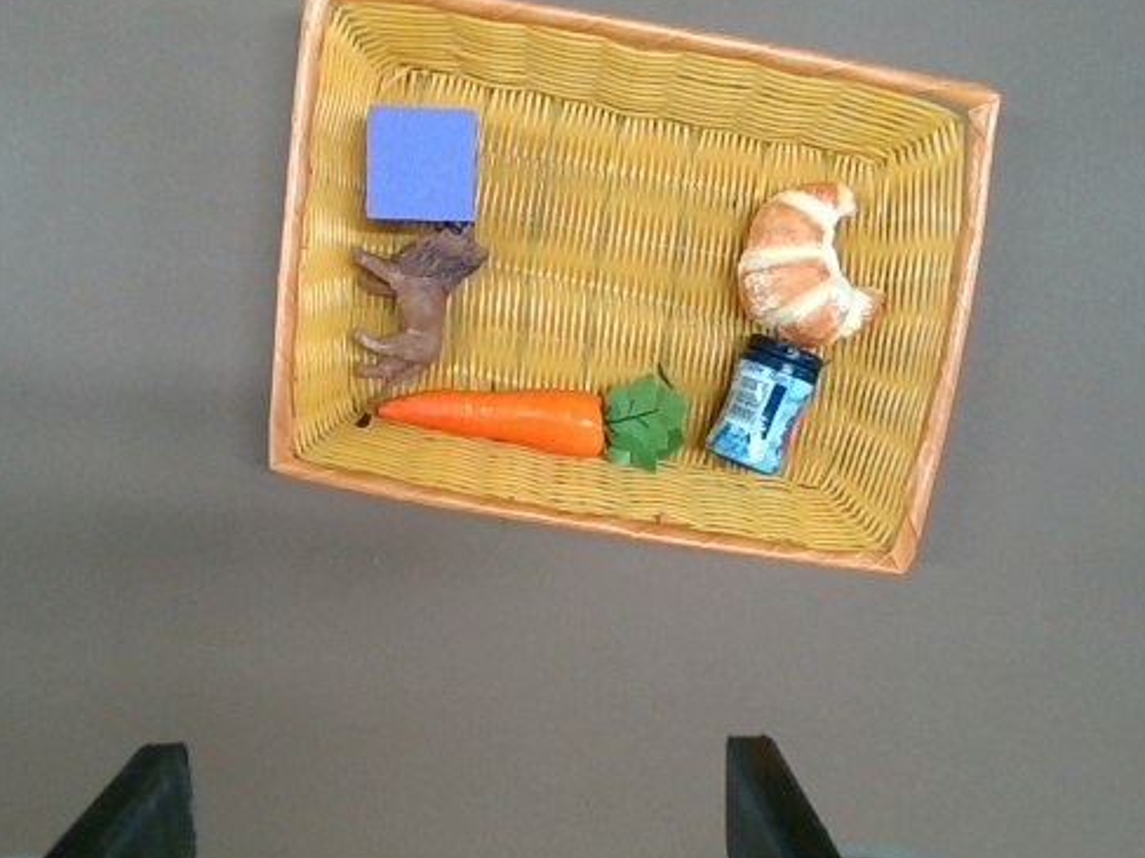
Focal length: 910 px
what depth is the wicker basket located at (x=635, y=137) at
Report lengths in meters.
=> 0.563
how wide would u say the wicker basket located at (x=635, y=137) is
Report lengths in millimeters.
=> 392
